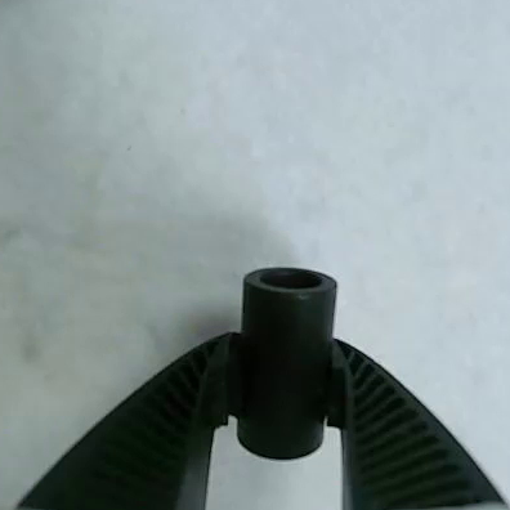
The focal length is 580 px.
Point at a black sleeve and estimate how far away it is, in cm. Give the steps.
Location: (287, 356)
Edges: (278, 459), (292, 268)
Size in pixels = √((292 − 278)² + (459 − 268)²) = 192 px
Physical size ≈ 4.1 cm
Distance = focal length × physical size / size in pixels = 580 × 4.1 / 192 = 12.4 cm
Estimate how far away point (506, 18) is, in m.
0.144
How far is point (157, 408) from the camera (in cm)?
10.5
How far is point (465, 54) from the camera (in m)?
0.144
